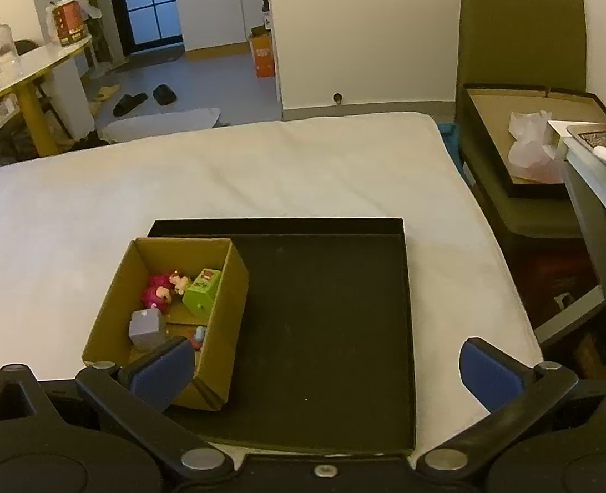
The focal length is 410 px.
From where this photo was taken, how far away is the spot at (508, 474)? Tell me briefly.
=> Depth: 0.05 m.
From where this photo was taken, how far away is the spot at (261, 81)? Tell me briefly.
=> Depth: 2.31 m.
From where this photo was taken, how far away is the spot at (385, 10)? Tell me briefly.
=> Depth: 1.53 m.
From where this photo was taken, how far away is the spot at (315, 344)? Tell me briefly.
=> Depth: 0.51 m.
From where this photo was taken, how far away is the spot at (445, 51)? Tell me briefly.
=> Depth: 1.66 m.
